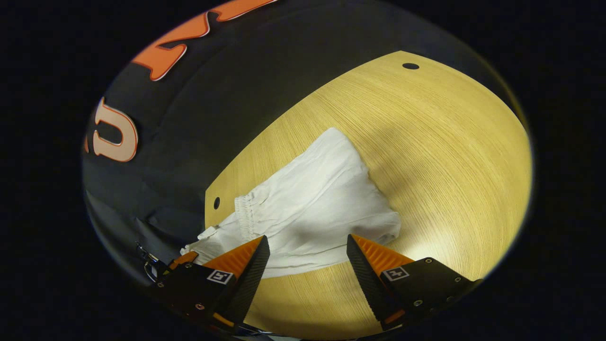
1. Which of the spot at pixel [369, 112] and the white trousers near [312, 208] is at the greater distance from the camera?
The spot at pixel [369, 112]
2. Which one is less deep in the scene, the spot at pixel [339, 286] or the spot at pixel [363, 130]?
The spot at pixel [339, 286]
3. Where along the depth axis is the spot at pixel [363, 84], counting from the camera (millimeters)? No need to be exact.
316mm
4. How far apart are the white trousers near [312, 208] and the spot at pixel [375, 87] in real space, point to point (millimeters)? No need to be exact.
357mm
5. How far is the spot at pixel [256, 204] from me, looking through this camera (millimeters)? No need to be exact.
318mm
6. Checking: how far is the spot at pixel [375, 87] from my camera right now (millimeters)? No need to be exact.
291mm
